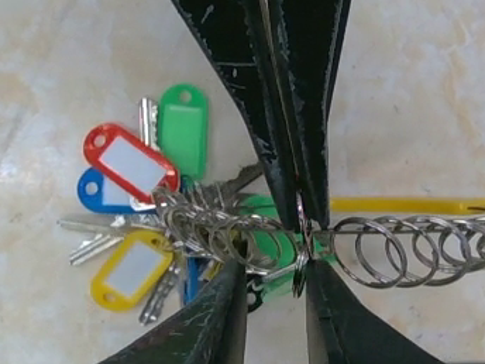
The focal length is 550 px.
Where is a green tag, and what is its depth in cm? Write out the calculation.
Position in the image: (185, 103)
Edge pixels: (183, 85), (183, 175)
Size in the image = 175 - 85 = 90 px
Physical size ≈ 4.2 cm
Depth = focal length * physical size / size in the image = 550 * 4.2 / 90 = 25.7 cm
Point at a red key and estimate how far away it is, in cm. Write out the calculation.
Position in the image: (116, 153)
Edge pixels: (117, 182), (144, 144)
Size in the image = sqrt((144 - 117)^2 + (182 - 144)^2) = 47 px
Physical size ≈ 2.1 cm
Depth = focal length * physical size / size in the image = 550 * 2.1 / 47 = 24.6 cm
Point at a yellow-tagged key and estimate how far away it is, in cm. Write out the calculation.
Position in the image: (138, 263)
Edge pixels: (111, 254), (151, 286)
Size in the image = sqrt((151 - 111)^2 + (286 - 254)^2) = 51 px
Physical size ≈ 2.3 cm
Depth = focal length * physical size / size in the image = 550 * 2.3 / 51 = 24.8 cm
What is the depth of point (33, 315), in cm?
24.3
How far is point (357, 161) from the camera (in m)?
0.28
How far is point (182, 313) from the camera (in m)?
0.10
